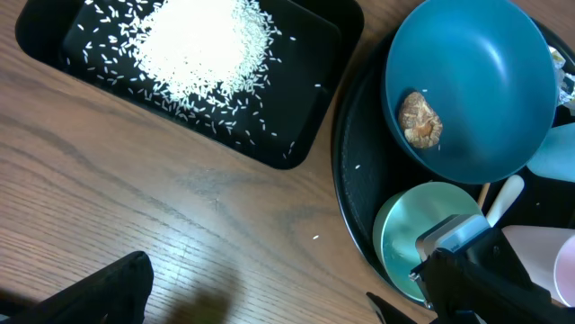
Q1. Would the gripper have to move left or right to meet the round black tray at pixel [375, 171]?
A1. right

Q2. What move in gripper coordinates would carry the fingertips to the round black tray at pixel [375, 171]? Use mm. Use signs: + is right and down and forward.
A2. [97, 82, 220]

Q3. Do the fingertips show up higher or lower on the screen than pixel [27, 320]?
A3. higher

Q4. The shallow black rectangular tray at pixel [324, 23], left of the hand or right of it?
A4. right

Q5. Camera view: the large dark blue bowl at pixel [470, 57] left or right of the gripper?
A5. right

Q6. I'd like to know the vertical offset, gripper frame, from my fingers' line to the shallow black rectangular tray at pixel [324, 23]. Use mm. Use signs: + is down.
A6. -68

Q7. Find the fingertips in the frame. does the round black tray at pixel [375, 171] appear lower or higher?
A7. higher

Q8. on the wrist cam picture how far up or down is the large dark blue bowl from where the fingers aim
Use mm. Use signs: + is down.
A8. -33

